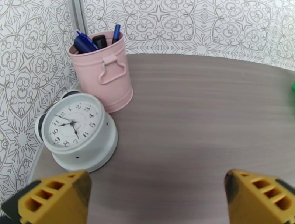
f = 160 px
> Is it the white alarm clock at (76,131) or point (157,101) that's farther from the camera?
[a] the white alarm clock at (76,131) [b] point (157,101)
b
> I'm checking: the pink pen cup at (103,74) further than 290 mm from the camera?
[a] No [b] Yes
a
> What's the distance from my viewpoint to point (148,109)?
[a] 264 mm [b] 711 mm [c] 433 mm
a
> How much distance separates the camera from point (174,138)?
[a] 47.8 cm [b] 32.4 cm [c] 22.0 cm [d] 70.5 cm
c
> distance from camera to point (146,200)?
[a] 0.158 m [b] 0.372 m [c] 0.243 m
a
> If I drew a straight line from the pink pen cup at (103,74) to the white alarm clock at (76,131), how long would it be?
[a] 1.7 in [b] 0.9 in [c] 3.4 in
c
